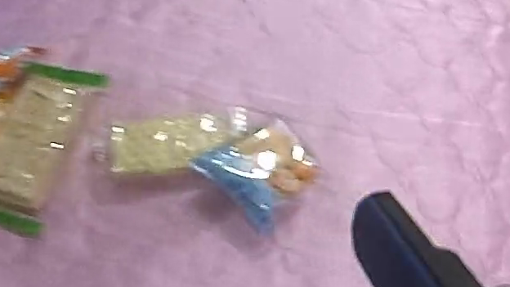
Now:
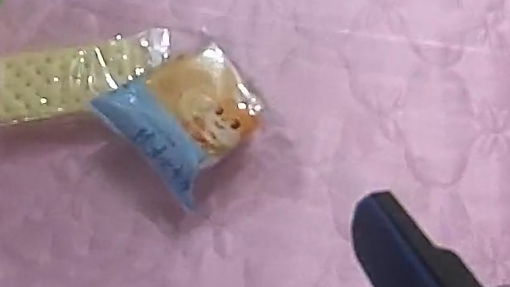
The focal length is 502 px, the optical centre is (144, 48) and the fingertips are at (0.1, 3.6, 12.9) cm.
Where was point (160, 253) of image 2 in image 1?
[242, 271]
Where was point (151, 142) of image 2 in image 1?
[240, 189]
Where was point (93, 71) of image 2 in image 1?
[191, 138]
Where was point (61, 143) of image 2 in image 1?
[164, 190]
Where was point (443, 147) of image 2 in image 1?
[444, 194]
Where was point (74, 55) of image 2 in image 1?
[175, 125]
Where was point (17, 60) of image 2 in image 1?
[131, 127]
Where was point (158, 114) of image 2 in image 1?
[243, 169]
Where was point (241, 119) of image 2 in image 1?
[302, 173]
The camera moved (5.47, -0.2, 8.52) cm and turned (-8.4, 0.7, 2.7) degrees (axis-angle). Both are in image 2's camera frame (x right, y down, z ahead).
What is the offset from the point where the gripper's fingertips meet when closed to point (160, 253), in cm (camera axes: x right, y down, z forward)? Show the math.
Same point in image 1: (242, 271)
Lens distortion: too large to triangulate
Depth by eye ≈ 21.1 cm
Right of the camera ≈ 0.7 cm
Down from the camera ≈ 9.2 cm
From the fingertips = (right, down, depth) - fingertips = (0.7, 9.2, 21.1) - (0.1, 3.6, 12.9) = (0.6, 5.6, 8.2) cm
Between the fingers? no
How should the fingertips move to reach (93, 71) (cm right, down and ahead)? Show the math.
Same point in image 1: (191, 138)
Lens distortion: small
Without the rotation = (191, 138) rotated by (8.4, -0.7, -2.7) degrees = (187, 61)
Shift in x = 187 - 93 = 94 px
Pixels from centre = 187 - 144 = 43 px
Depth = (focal length × move right - pixels from centre × move ahead) / shift = (502 × 5.47 - 43 × 8.52) / 94 = (2745.94 - 366.36) / 94 = 2379.58 / 94 = 25.3 cm
Right of the camera = (x - centre x) × depth / focal length = (93 - 144) × 25.3 / 502 = -2.6 cm
Down from the camera = (y - centre y) × depth / focal length = (71 - 48) × 25.3 / 502 = 1.2 cm
From the fingertips = (right, down, depth) - fingertips = (-2.6, 1.2, 25.3) - (0.1, 3.6, 12.9) = (-2.7, -2.4, 12.4) cm
Between the fingers? no
